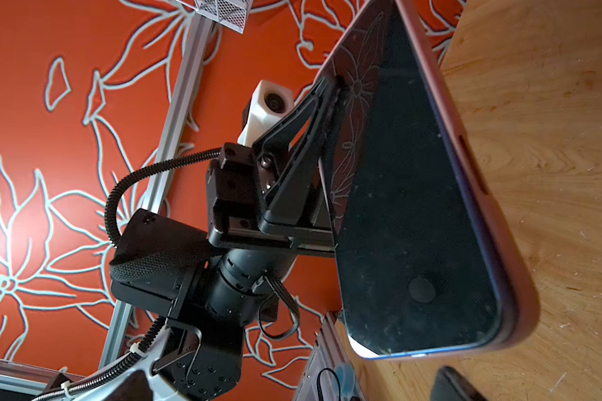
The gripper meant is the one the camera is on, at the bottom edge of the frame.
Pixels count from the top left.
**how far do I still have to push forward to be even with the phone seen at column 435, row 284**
about 1.0 inches

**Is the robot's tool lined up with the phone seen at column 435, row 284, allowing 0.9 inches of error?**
nope

